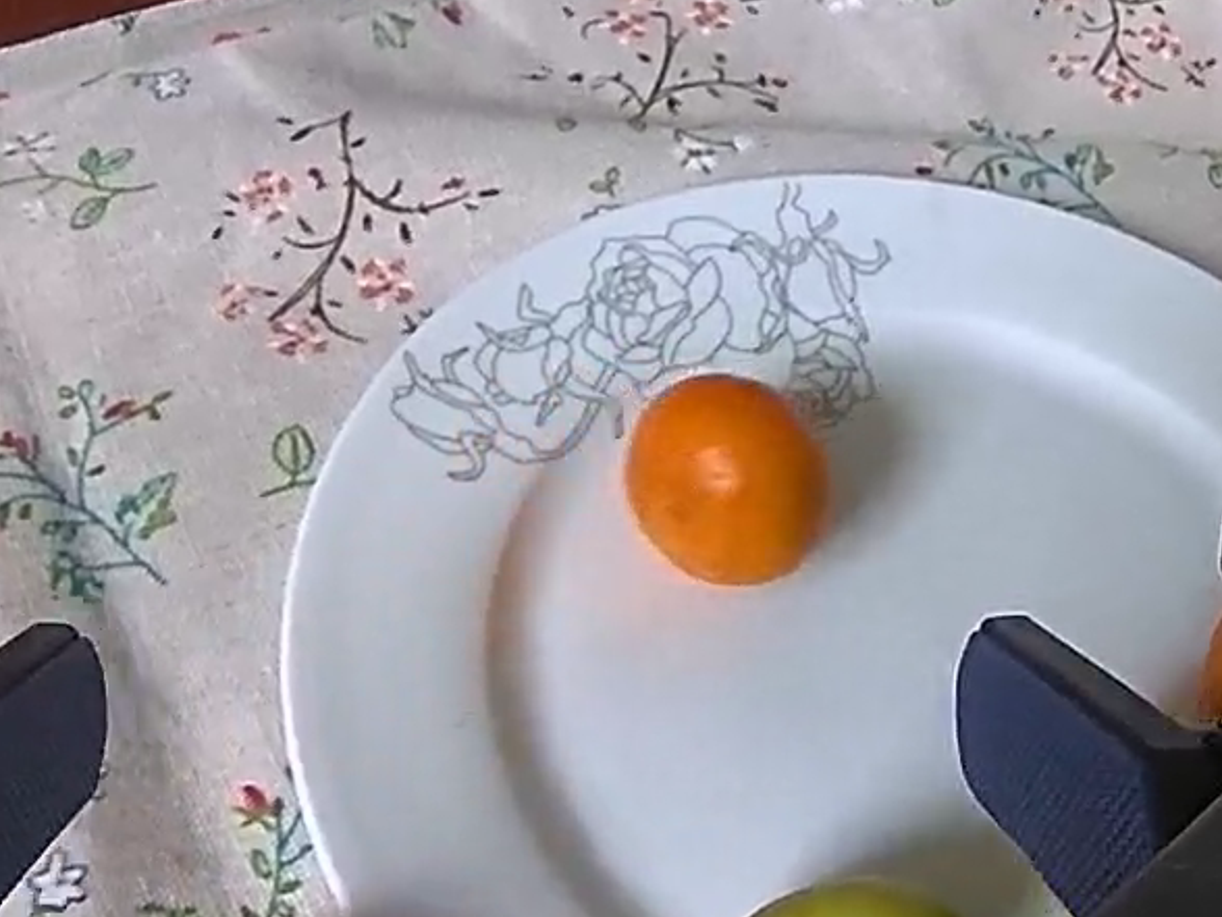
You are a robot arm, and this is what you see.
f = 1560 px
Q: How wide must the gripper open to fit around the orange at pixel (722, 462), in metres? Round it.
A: Approximately 0.03 m.
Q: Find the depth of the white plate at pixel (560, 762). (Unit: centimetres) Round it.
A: About 22 cm.
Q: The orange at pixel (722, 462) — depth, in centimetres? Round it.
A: The camera is 24 cm from the orange at pixel (722, 462).
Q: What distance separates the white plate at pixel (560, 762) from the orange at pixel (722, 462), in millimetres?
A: Roughly 52 mm.
